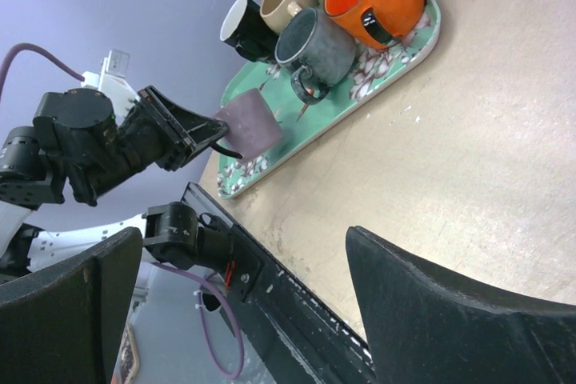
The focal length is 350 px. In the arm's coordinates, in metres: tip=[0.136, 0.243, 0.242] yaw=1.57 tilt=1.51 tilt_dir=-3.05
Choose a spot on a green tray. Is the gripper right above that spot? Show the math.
Green tray: at (381, 67)
Where the gripper would land: (491, 312)
Error right in the image ≈ -0.018 m
Error up in the image ≈ 0.304 m
Image right, in the arm's axes = (cos(yaw), sin(yaw)) = (cos(1.57), sin(1.57)) = (0.001, 1.000)
Image up, in the arm's axes = (-sin(yaw), cos(yaw)) = (-1.000, 0.001)
Move = error right × image right + error up × image up = -0.018 × (0.001, 1.000) + 0.304 × (-1.000, 0.001) = (-0.304, -0.018) m
New position = tip + move = (0.136, 0.243) + (-0.304, -0.018) = (-0.168, 0.225) m
Distance to move = √((-0.304)² + (-0.018)²) = 0.305 m
Lined up (within 0.02 m)? 0.305 ≥ 0.02, so no
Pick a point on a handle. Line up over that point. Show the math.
Handle: at (303, 72)
Where the gripper would land: (491, 312)
Error right in the image ≈ -0.085 m
Error up in the image ≈ 0.312 m
Image right, in the arm's axes = (cos(yaw), sin(yaw)) = (cos(1.57), sin(1.57)) = (0.001, 1.000)
Image up, in the arm's axes = (-sin(yaw), cos(yaw)) = (-1.000, 0.001)
Move = error right × image right + error up × image up = -0.085 × (0.001, 1.000) + 0.312 × (-1.000, 0.001) = (-0.312, -0.085) m
New position = tip + move = (0.136, 0.243) + (-0.312, -0.085) = (-0.176, 0.158) m
Distance to move = √((-0.312)² + (-0.085)²) = 0.323 m
Lined up before the move (within 0.02 m)? 0.323 ≥ 0.02, so no
